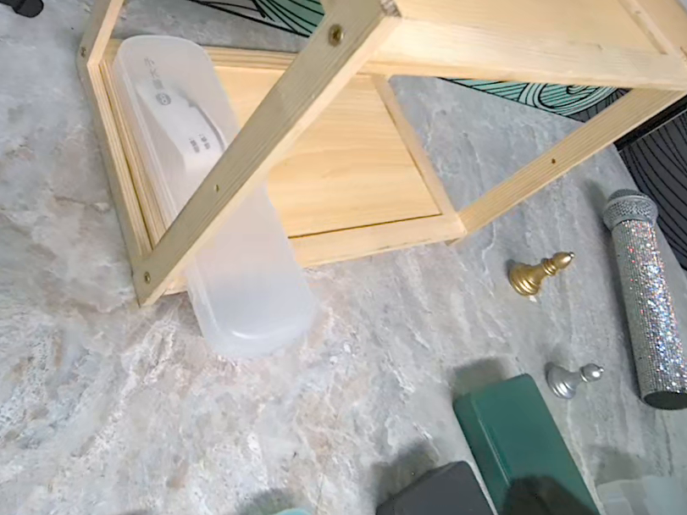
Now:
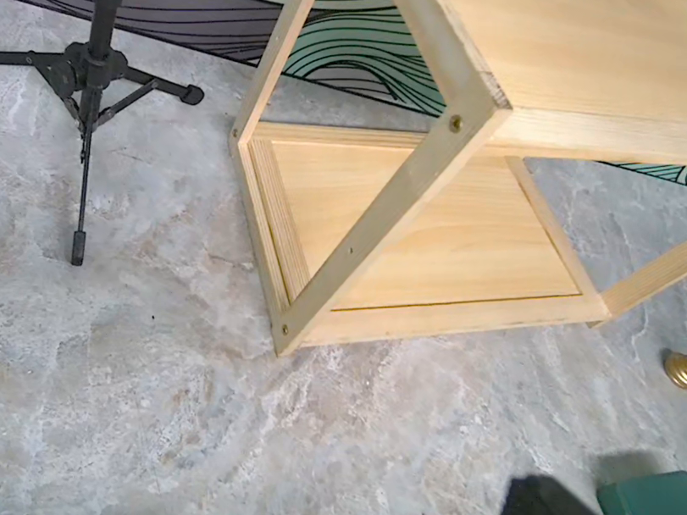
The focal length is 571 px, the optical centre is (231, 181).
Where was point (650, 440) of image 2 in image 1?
[497, 347]
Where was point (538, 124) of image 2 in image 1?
[423, 37]
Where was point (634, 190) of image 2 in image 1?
[484, 109]
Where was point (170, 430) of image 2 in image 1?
[11, 407]
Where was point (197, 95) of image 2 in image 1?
[35, 5]
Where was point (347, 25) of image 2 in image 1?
out of view
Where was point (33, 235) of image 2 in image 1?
out of view
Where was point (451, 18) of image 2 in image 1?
out of view
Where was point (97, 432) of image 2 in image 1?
out of view
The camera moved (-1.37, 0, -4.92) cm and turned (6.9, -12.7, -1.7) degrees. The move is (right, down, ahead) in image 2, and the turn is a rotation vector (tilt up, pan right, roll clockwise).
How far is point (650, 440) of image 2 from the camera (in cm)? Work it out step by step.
In image 1: (497, 347)
Lens distortion: small, but non-square pixels can throw off triangulation
Depth ≈ 44.3 cm
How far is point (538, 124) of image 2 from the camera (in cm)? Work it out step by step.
In image 1: (423, 37)
Lens distortion: small, but non-square pixels can throw off triangulation
Depth ≈ 24.3 cm
